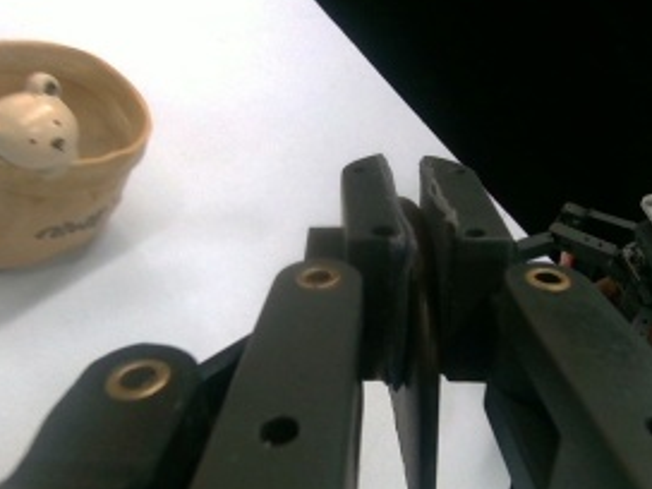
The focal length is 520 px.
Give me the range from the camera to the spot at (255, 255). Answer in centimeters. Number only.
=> 34.7
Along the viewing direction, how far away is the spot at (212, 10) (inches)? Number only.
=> 18.5
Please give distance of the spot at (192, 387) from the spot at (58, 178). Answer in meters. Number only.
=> 0.179
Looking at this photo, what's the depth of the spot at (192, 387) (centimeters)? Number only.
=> 6.3
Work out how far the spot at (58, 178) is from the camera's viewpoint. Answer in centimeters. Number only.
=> 21.3
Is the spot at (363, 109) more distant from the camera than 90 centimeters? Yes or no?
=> No
